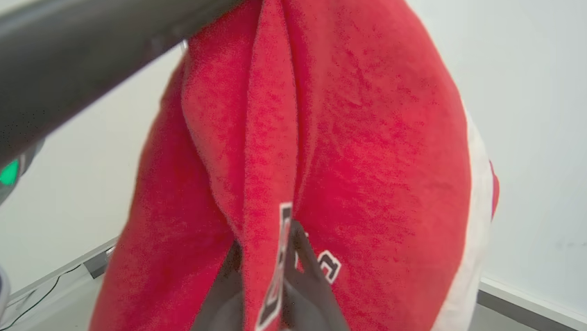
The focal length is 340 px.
Pixel (151, 11) is how far from the camera?
A) 0.043 m
B) 0.078 m

B) 0.078 m

In terms of distance from the camera, by what margin does pixel (46, 216) exceed pixel (10, 141)?
A) 0.707 m
B) 1.418 m
C) 2.845 m

A) 0.707 m

Farther one, pixel (487, 327) or pixel (445, 16)?
A) pixel (487, 327)
B) pixel (445, 16)

A) pixel (487, 327)

